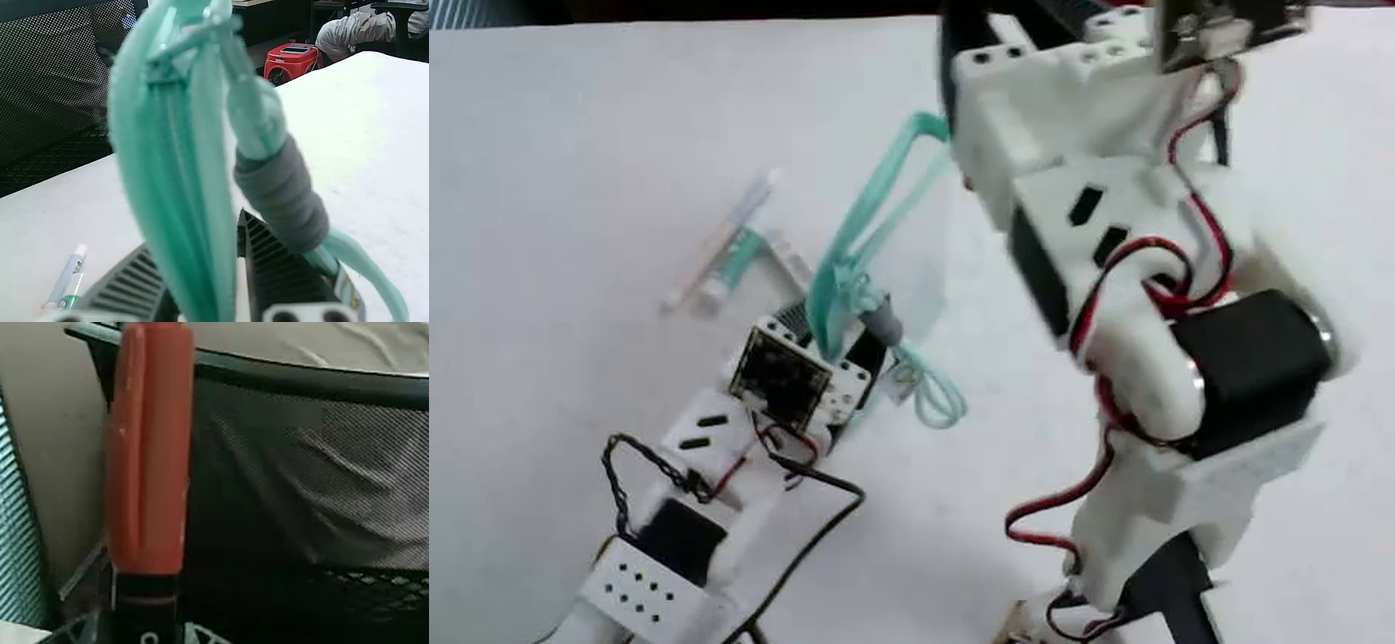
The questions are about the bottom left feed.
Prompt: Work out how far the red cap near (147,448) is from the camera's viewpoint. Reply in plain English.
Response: Seen from the camera, the red cap near (147,448) lies at a depth of 12cm.

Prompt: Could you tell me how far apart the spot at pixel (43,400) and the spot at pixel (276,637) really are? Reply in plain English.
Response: The straight-line distance between the spot at pixel (43,400) and the spot at pixel (276,637) is 62cm.

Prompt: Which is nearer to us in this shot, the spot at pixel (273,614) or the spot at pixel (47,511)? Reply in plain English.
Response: Out of the spot at pixel (273,614) and the spot at pixel (47,511), closest to the camera is the spot at pixel (273,614).

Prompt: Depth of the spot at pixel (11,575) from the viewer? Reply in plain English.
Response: The spot at pixel (11,575) has a depth from the camera of 145cm.

